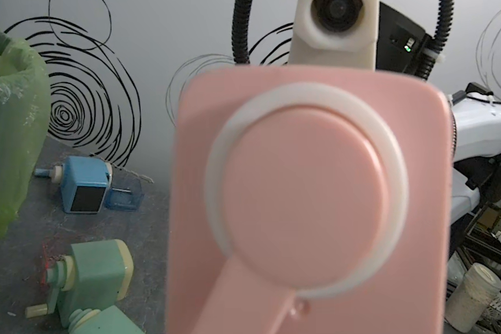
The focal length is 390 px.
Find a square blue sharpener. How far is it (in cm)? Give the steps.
Pixel: (87, 173)
Endpoints: (62, 182), (106, 188)
Size in pixels = sqrt((106 - 62)^2 + (188 - 182)^2) = 44 px
Physical size ≈ 6.4 cm
Distance from the camera = focal length * physical size / size in pixels = 390 * 6.4 / 44 = 56.7 cm
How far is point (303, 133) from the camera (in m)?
0.07
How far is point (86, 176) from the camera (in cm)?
59.0
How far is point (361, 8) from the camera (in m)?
0.16
